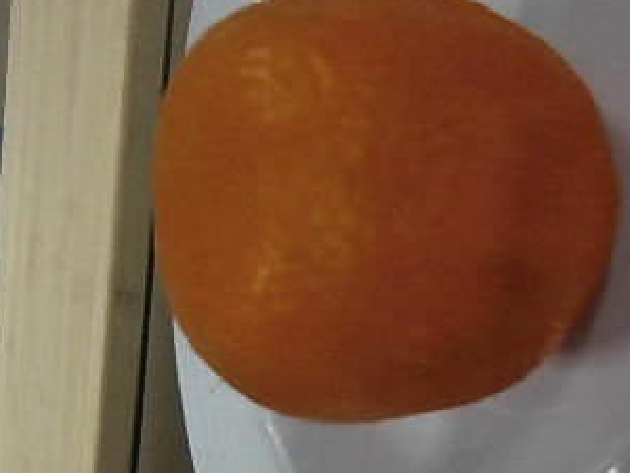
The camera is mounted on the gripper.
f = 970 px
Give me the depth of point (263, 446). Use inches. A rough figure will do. 9 inches.
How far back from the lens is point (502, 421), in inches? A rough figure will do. 7 inches.
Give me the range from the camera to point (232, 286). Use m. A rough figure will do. 0.13 meters.
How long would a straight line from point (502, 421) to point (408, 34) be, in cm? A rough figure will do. 8 centimeters.
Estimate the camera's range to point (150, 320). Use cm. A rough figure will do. 39 centimeters.
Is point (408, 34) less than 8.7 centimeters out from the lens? Nope.
